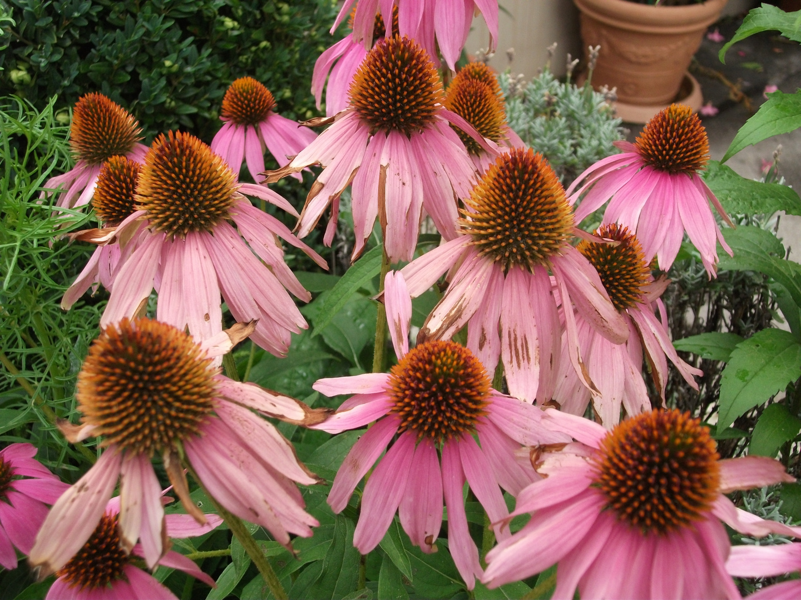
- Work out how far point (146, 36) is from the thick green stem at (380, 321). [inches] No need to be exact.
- 9 in
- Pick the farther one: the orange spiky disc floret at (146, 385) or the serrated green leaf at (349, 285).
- The serrated green leaf
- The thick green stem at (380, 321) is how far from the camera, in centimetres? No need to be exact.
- 34 cm
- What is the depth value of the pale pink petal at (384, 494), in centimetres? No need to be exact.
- 28 cm
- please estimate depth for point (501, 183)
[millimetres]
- 304 mm
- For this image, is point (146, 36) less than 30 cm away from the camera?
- No
